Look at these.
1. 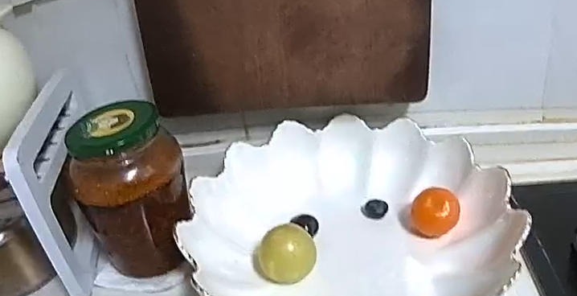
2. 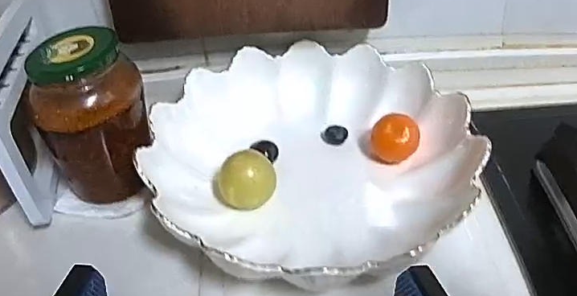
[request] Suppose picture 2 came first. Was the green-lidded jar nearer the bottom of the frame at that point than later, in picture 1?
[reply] no
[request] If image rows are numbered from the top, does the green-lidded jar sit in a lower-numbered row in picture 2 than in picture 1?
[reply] yes
